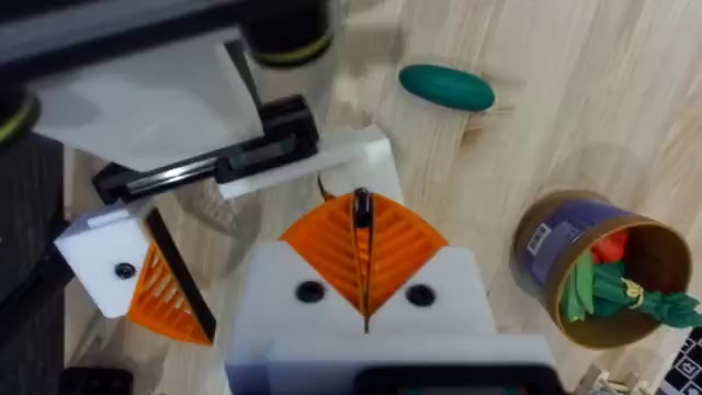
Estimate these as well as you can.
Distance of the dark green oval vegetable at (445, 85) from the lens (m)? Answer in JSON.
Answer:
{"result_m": 0.350}
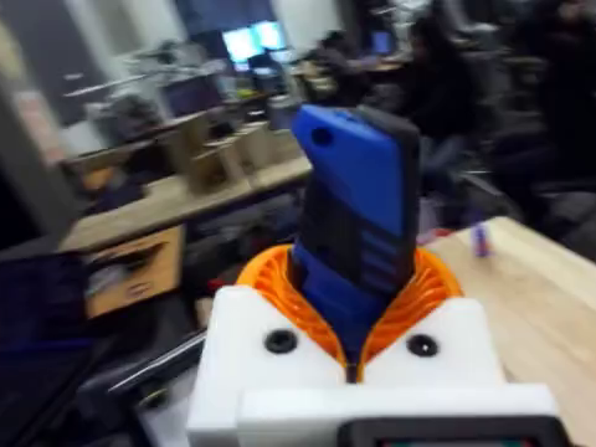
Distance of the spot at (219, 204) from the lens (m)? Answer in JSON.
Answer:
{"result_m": 1.933}
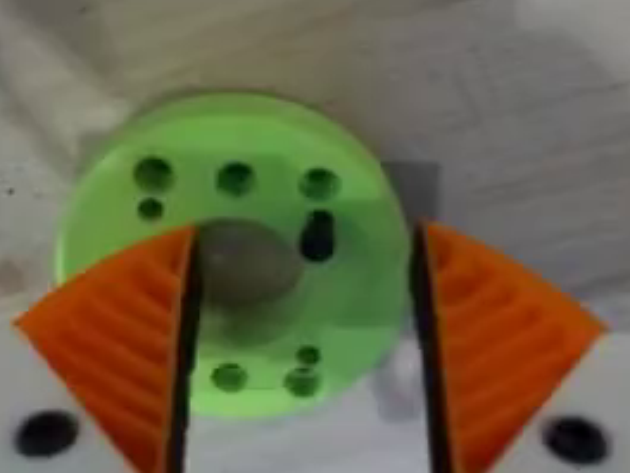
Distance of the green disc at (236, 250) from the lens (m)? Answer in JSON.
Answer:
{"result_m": 0.226}
